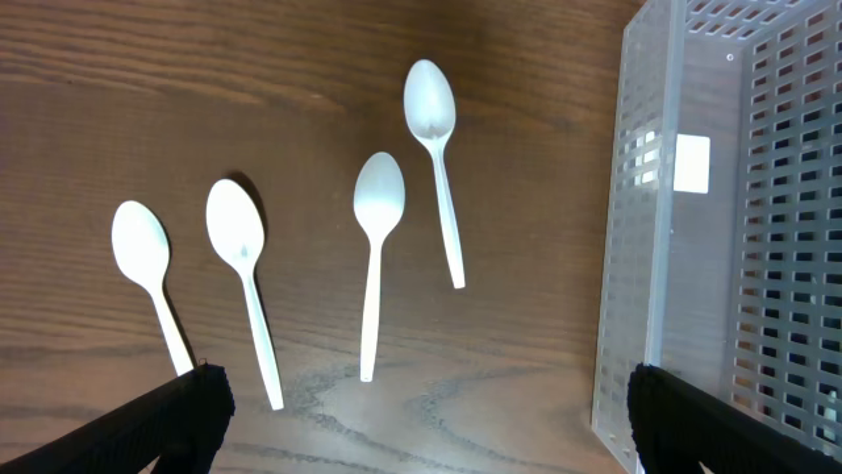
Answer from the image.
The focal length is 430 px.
(1) Is the white plastic spoon at (x=378, y=192) on the gripper's line, within 1 in?
Solution: no
(2) What distance is the white plastic spoon at (x=378, y=192) from the camera at? Tell me briefly.
Solution: The camera is 12.4 in from the white plastic spoon at (x=378, y=192).
(3) How far is it from the fingertips to the white utensil handle at (x=265, y=348)? Tell me briefly.
Solution: 9.7 in from the fingertips.
